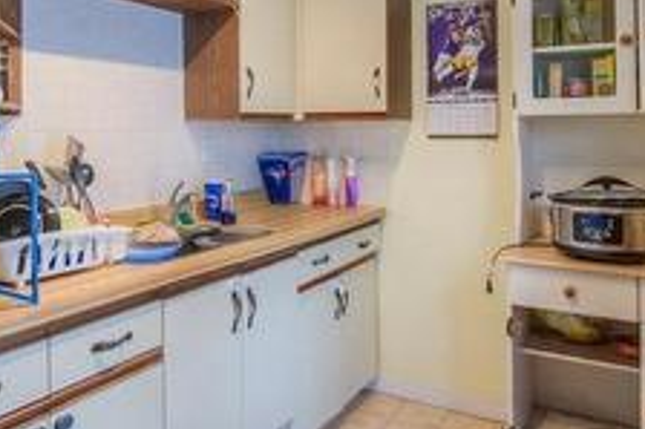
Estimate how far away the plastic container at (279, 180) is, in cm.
286.7
